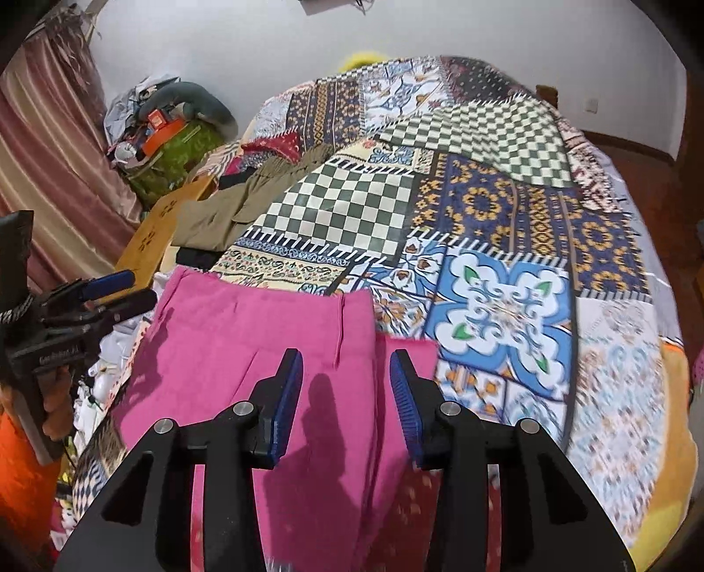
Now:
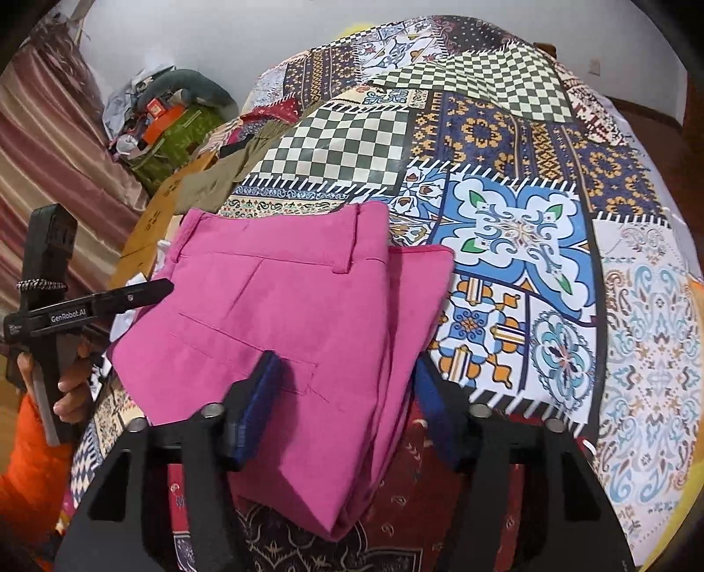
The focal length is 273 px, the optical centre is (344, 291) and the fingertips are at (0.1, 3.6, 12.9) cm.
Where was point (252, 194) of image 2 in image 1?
[254, 247]
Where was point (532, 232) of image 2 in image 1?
[519, 312]
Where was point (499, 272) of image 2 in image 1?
[484, 360]
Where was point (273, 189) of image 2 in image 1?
[275, 246]
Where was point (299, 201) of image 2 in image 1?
[301, 262]
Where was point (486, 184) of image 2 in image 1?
[481, 259]
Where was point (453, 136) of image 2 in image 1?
[455, 206]
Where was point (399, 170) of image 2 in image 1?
[399, 240]
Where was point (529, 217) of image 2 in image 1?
[518, 294]
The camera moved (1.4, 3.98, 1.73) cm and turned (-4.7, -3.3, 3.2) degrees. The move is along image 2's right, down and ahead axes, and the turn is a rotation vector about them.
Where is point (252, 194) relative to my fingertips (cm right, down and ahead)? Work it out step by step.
Match in image 1: (254, 247)
Lens distortion: too large to triangulate
Depth by eye ≈ 28.0 cm
Right of the camera ≈ -10.3 cm
Down from the camera ≈ -10.9 cm
Offset = (right, down, depth) − fingertips = (-10.3, -10.9, 28.0) − (0.1, 3.6, 12.9) = (-10.4, -14.5, 15.1) cm
Is that point where the fingertips would close? no
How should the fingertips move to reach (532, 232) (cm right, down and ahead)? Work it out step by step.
Match in image 1: (519, 312)
Lens distortion: too large to triangulate
Depth by eye ≈ 17.6 cm
Right of the camera ≈ 15.0 cm
Down from the camera ≈ -4.7 cm
Offset = (right, down, depth) − fingertips = (15.0, -4.7, 17.6) − (0.1, 3.6, 12.9) = (14.9, -8.3, 4.7) cm
Is that point where the fingertips would close? no
